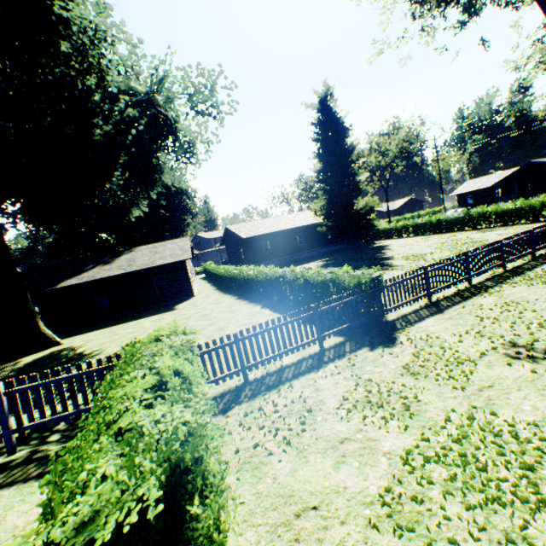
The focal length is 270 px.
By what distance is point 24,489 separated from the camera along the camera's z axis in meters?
4.62

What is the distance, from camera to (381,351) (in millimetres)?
7398

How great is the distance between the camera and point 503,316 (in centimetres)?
789

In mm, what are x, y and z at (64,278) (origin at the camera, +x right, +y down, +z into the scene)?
(-17561, 467, 22984)

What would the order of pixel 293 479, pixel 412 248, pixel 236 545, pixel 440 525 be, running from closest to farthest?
pixel 440 525 → pixel 236 545 → pixel 293 479 → pixel 412 248

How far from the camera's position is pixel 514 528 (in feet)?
9.51

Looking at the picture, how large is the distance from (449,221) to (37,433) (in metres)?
36.9

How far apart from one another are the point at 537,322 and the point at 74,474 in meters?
9.86

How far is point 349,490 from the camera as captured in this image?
3768 mm

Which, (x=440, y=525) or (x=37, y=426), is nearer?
(x=440, y=525)

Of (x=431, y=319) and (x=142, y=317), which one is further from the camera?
(x=142, y=317)

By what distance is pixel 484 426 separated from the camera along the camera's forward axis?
4.30m

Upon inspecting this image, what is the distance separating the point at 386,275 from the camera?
16.6 meters

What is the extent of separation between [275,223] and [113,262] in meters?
20.0

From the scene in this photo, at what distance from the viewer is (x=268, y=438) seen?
5.12 m

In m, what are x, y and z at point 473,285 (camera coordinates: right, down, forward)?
(8.18, 0.51, 11.16)

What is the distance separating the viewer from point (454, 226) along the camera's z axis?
100 feet

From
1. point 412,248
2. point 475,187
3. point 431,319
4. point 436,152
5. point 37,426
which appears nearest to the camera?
point 37,426

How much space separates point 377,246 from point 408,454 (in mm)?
31057

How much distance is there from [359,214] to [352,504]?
3141cm

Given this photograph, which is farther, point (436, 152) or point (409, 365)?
point (436, 152)

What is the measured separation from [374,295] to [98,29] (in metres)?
15.9

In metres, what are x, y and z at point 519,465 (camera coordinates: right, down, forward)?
(3.20, 2.50, 3.55)
